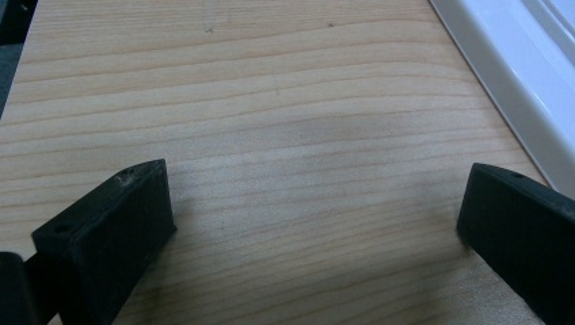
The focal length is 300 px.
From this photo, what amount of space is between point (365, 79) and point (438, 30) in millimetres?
46

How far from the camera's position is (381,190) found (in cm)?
10.1

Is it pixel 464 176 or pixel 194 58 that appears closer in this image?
pixel 464 176

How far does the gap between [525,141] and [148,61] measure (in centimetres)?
15.3

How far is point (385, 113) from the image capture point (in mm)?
114

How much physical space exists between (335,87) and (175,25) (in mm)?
79

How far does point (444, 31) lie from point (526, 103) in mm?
47

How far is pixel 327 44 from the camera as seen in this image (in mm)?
129

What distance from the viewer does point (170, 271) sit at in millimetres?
90

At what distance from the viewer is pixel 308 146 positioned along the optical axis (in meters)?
0.108

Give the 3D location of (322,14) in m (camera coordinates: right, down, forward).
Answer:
(0.016, -0.069, 0.137)

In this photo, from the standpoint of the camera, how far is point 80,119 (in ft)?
0.371

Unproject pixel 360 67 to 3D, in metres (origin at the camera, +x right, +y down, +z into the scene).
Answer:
(0.030, -0.040, 0.124)

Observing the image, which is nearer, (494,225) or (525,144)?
(494,225)

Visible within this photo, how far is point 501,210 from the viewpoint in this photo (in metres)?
0.067

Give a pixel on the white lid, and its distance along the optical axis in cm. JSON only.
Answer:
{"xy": [514, 75], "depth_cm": 11.4}

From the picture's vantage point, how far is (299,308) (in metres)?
0.086

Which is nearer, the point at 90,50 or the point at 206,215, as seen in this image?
the point at 206,215
